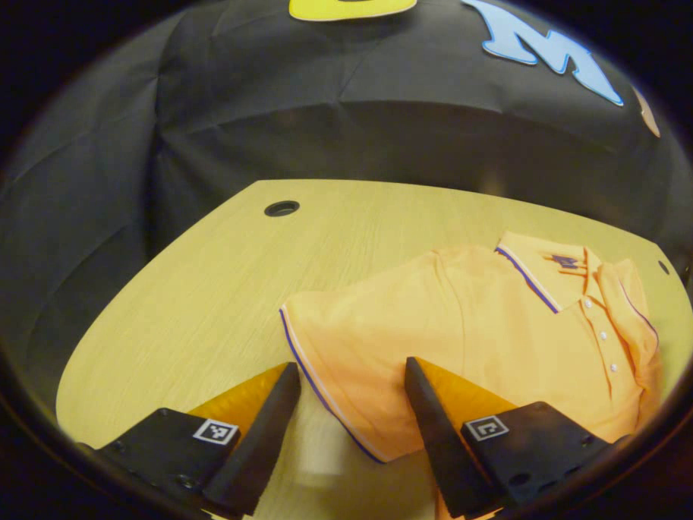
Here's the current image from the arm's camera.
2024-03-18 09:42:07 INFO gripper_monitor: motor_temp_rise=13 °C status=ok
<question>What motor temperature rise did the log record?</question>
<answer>13 °C</answer>
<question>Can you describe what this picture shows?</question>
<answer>A gripper with two jaws reaches toward an orange polo shirt lying on a light wooden table, with black fabric and colourful cutouts behind it.</answer>
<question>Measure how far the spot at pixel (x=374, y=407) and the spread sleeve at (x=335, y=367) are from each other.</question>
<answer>4 cm</answer>
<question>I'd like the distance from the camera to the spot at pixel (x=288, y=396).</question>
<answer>11 cm</answer>
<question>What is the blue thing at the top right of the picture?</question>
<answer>A letter M cutout</answer>
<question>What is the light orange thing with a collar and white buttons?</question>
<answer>It is a short-sleeved polo shirt.</answer>
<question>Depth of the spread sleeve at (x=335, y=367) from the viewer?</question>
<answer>15 cm</answer>
